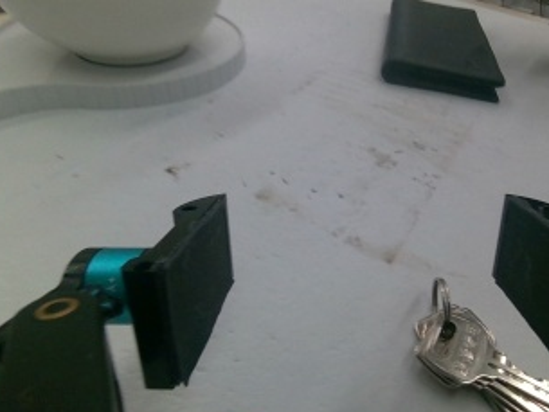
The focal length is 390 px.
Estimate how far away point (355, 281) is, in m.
0.163
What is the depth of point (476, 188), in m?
0.219
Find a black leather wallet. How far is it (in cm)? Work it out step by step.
Location: (440, 58)
Opposite edges: (387, 39), (494, 58)
Span in pixels = √((494 - 387)² + (58 - 39)²) = 109 px
True span ≈ 9.0 cm
Distance = focal length · true span / span in pixels = 390 · 9.0 / 109 = 32.2 cm
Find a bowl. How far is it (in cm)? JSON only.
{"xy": [117, 31], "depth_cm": 21.8}
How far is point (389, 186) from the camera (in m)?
0.211
